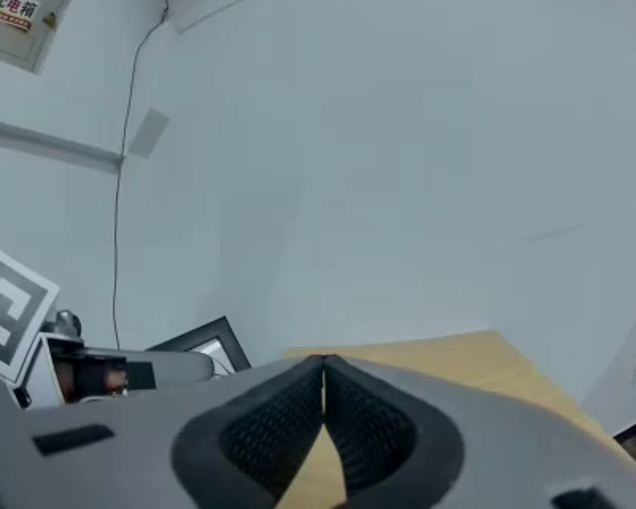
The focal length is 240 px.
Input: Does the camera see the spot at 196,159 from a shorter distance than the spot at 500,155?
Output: No.
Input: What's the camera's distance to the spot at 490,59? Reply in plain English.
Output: The camera is 19.5 in from the spot at 490,59.
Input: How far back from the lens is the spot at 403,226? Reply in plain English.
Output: Close to 23.8 in.
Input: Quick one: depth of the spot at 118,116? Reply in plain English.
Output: That's 26.5 in.
